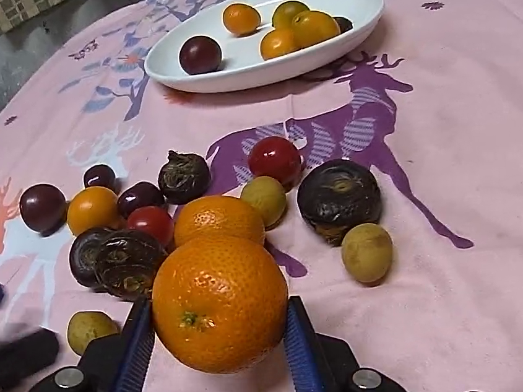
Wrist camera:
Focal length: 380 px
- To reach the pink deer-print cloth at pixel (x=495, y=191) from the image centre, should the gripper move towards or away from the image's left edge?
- Away from
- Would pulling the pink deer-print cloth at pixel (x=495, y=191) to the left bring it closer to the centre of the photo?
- Yes
